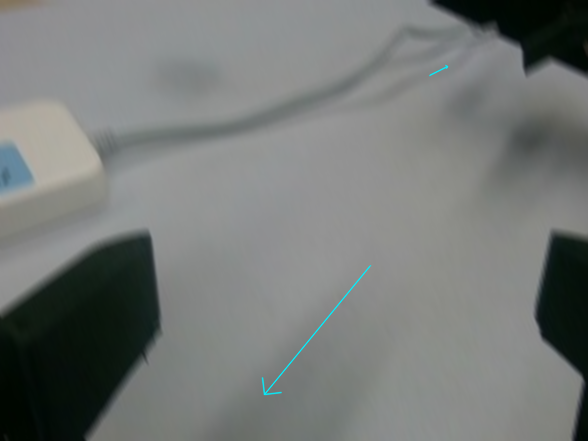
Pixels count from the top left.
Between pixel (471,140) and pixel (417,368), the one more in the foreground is pixel (417,368).
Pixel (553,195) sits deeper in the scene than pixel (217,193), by 2.4 inches.
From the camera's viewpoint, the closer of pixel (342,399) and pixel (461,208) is pixel (342,399).
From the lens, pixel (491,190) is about 12.1 inches away.
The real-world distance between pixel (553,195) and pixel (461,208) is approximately 3.8 inches.
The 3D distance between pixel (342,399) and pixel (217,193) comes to 5.6 inches.
